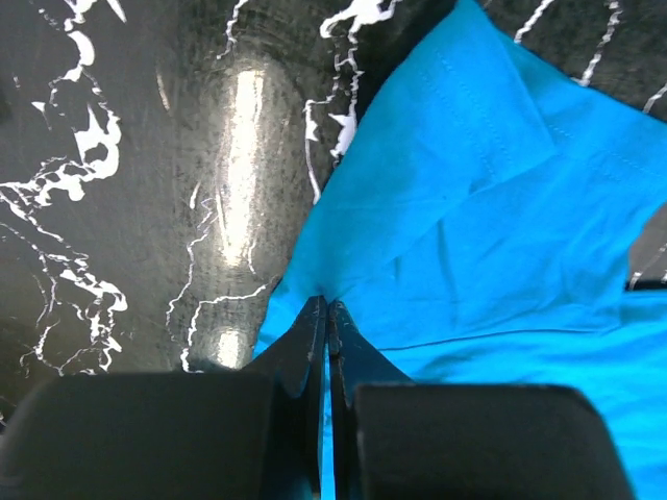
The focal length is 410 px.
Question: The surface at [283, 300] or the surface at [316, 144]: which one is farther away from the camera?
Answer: the surface at [283, 300]

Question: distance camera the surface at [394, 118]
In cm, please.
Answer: about 13.5 cm

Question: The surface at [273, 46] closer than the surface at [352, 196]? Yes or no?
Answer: yes

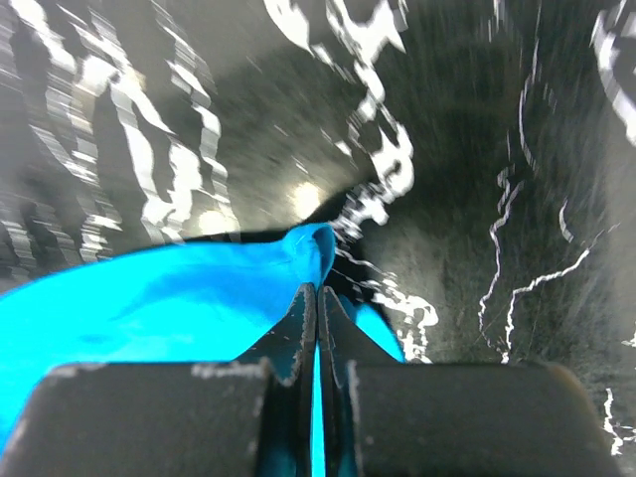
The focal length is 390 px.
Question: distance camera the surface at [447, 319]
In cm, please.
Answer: about 18.3 cm

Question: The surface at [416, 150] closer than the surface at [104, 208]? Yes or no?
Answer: yes

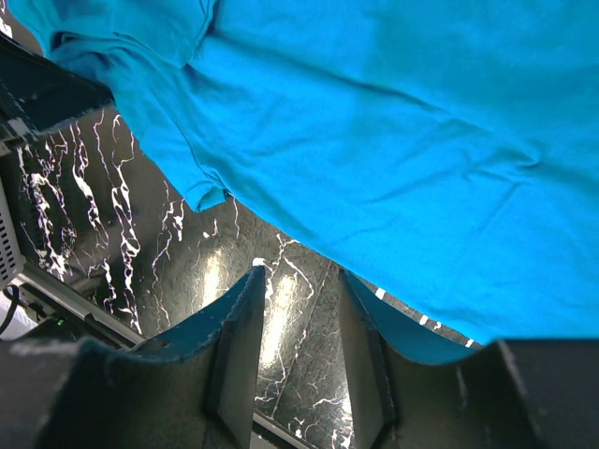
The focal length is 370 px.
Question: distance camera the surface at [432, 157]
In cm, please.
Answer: about 21.1 cm

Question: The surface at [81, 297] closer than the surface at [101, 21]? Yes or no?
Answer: no

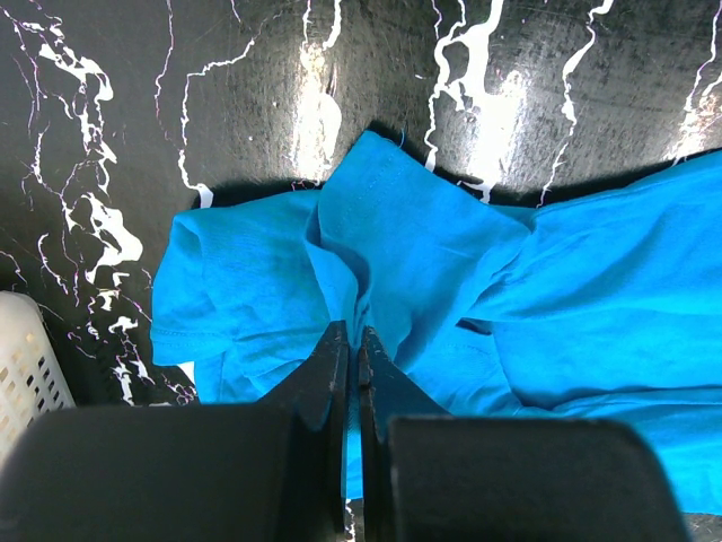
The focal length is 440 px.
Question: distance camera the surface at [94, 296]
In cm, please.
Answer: about 25.3 cm

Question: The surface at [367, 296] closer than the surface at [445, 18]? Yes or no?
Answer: no

